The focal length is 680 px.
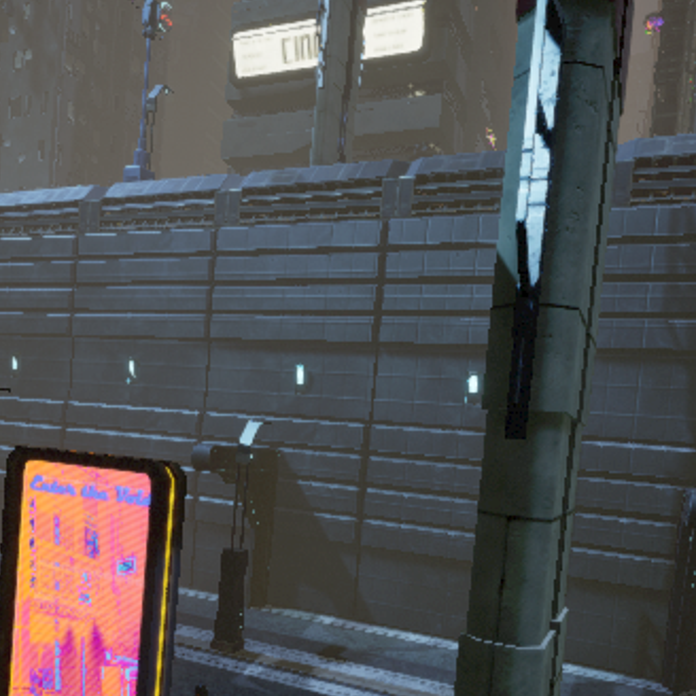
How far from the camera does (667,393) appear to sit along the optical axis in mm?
16986

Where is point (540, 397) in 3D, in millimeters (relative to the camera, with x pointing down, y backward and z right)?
(452, -5747, 1635)

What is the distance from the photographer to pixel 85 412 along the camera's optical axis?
24.6 meters

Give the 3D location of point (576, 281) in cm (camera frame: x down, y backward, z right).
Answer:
(-52, -593, 194)

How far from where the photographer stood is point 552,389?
577 cm

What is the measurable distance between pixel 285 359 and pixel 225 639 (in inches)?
360

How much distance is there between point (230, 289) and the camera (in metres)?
22.8

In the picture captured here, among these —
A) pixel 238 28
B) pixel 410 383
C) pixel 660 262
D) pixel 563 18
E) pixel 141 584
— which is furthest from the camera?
pixel 238 28

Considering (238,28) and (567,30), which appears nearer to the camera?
(567,30)

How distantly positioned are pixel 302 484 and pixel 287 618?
4052 mm

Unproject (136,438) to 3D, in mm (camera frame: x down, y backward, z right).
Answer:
(3239, -23456, -7266)

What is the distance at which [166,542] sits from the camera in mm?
7381

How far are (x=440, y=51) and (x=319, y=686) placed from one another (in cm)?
2944

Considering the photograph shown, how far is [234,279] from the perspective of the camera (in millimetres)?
22763

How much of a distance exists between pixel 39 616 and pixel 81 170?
3922 centimetres

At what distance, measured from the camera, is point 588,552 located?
16.8 m

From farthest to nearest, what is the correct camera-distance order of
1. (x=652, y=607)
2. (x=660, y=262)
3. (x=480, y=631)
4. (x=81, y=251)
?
(x=81, y=251), (x=660, y=262), (x=652, y=607), (x=480, y=631)

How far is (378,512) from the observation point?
19356mm

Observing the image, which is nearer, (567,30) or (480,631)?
(480,631)

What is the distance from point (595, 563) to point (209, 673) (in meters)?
10.00

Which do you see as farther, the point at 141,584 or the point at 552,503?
the point at 141,584

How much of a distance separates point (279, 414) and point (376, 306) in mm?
4661

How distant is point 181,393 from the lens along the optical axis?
2322 centimetres
